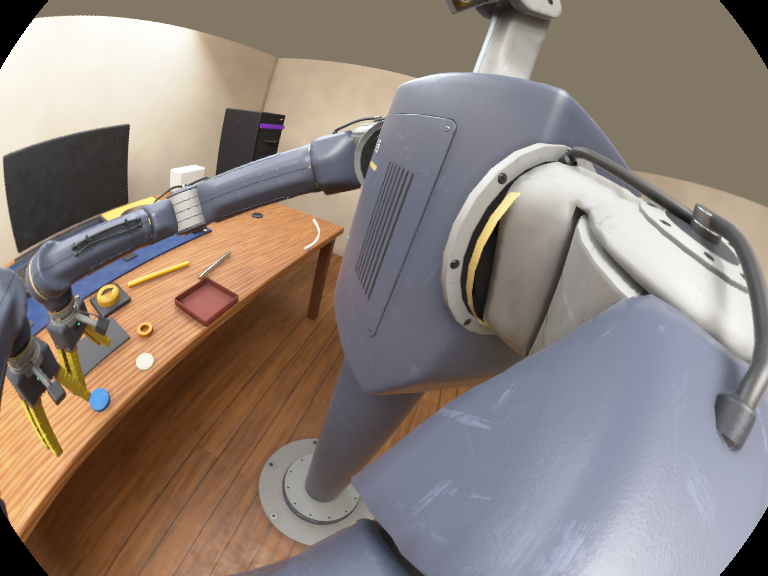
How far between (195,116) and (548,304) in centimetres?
262.4

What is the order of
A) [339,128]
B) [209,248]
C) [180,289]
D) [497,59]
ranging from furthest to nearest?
1. [209,248]
2. [180,289]
3. [339,128]
4. [497,59]

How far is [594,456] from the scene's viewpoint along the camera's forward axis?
21 mm

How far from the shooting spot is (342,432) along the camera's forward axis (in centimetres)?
44.8

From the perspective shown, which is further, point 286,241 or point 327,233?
point 327,233

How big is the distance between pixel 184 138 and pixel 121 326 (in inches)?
76.35

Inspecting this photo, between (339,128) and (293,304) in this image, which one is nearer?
(339,128)

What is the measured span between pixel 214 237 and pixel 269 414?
91.3 cm

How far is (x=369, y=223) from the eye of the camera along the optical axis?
258 millimetres

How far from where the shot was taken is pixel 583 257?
71 mm

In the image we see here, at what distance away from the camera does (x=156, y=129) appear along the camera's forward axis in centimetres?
122.9

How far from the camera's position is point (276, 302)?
6.229ft

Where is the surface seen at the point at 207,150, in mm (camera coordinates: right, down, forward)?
(-1639, -1276, 1863)

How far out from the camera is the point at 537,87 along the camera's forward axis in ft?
0.328

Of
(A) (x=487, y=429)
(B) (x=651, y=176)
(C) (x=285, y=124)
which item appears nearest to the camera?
(A) (x=487, y=429)

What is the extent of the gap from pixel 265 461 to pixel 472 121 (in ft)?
4.477

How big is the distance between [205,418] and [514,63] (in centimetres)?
157.3

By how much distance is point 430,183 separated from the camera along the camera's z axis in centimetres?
17.2

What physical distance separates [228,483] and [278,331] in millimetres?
1039

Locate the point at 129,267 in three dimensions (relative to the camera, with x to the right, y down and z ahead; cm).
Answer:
(-94.7, -7.6, 66.8)

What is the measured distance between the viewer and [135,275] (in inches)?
26.40

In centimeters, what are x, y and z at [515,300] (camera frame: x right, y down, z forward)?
(7.3, 0.7, 13.5)
